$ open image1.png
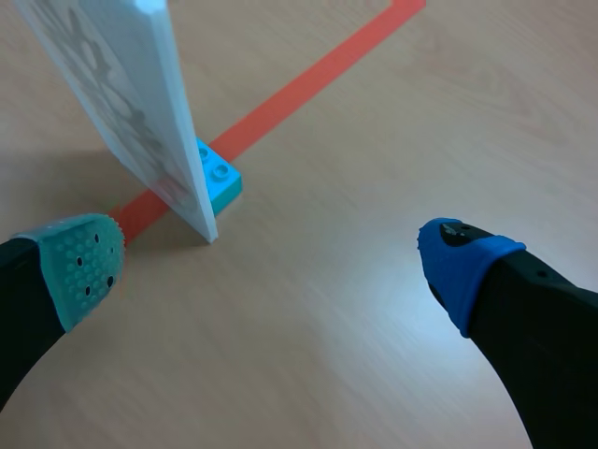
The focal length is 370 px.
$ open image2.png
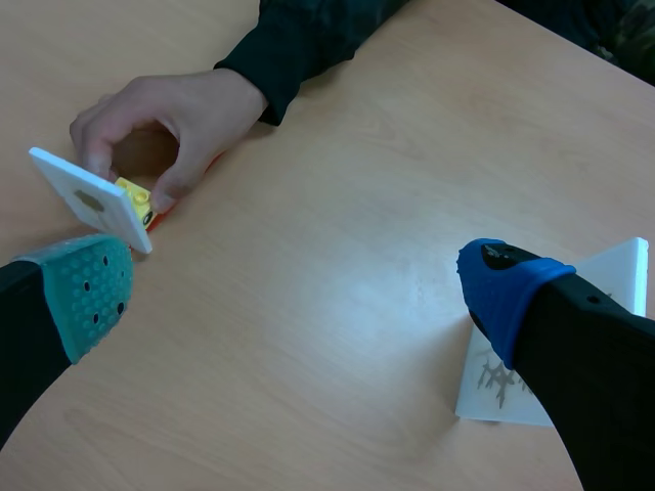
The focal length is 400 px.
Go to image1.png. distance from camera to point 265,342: 19.9 cm.
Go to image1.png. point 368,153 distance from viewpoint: 24.9 cm.
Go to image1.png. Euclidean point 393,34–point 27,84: 27.3 cm.
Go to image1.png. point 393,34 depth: 29.3 cm.
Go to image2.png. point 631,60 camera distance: 62.9 cm.
